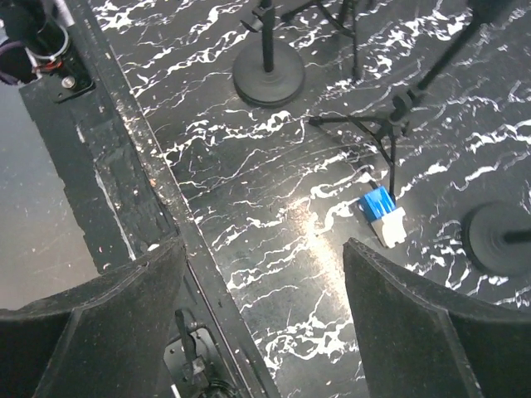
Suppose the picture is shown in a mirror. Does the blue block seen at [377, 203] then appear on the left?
Yes.
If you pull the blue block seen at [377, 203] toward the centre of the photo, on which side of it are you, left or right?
Left.
